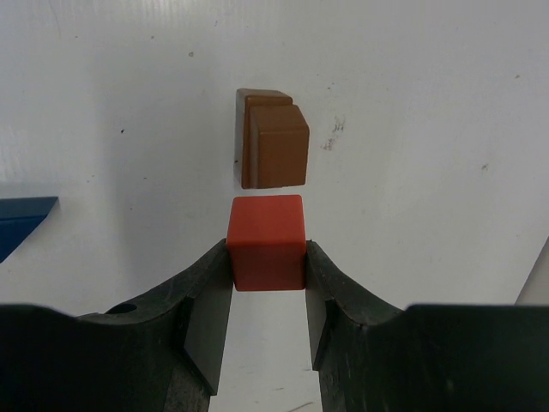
Relative to the camera, is pixel (225,214) nearer than pixel (107,33)?
Answer: Nope.
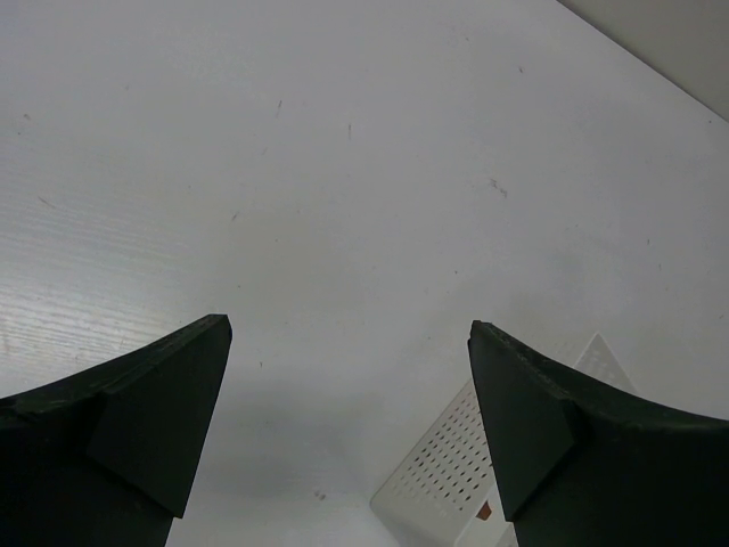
Relative to the camera, is pixel (347,341) nearer than pixel (133,365)?
Answer: Nope.
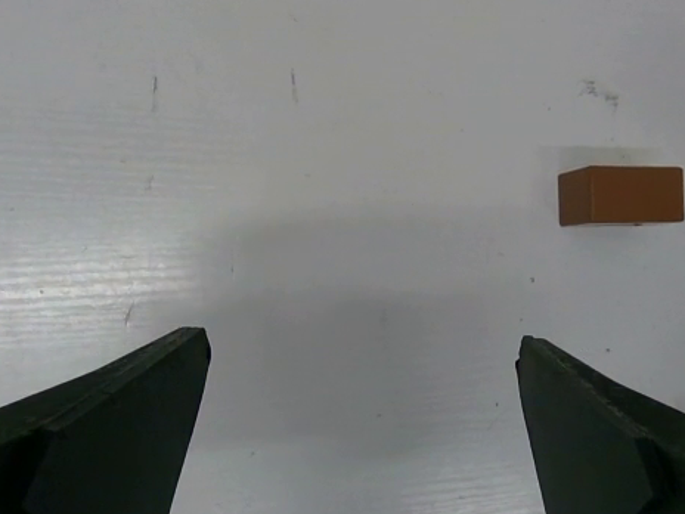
Relative to the camera, is pixel (241,151) nearer than pixel (650,276)?
Answer: Yep.
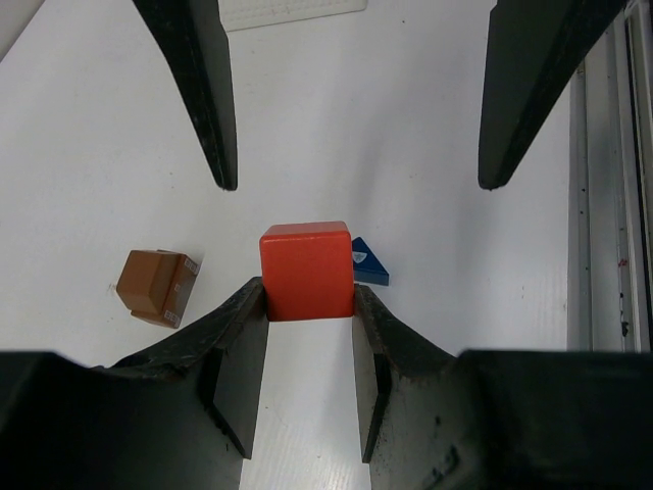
Relative to the camera, is pixel (85,173) nearer than pixel (572,283)?
Answer: Nope.
